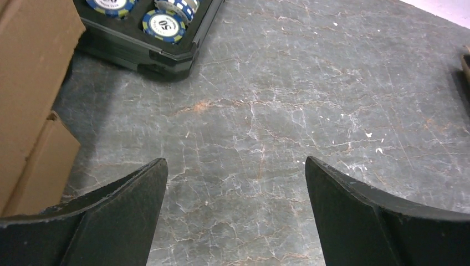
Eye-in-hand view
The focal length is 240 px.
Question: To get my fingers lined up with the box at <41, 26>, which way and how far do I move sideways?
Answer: Left: 4.6 inches

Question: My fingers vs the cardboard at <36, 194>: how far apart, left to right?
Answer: Left: 5.2 inches

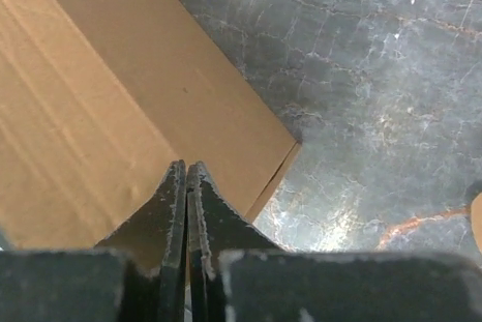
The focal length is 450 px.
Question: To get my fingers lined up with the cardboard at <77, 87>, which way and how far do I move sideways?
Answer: Left: 1.6 inches

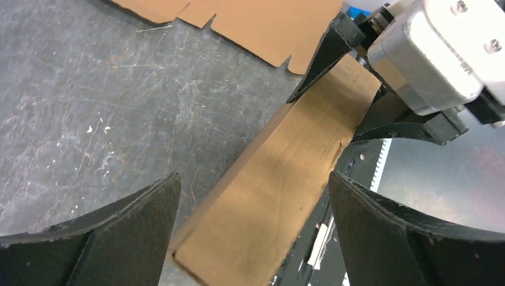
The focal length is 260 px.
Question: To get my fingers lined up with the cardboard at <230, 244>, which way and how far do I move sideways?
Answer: Left: 0.6 inches

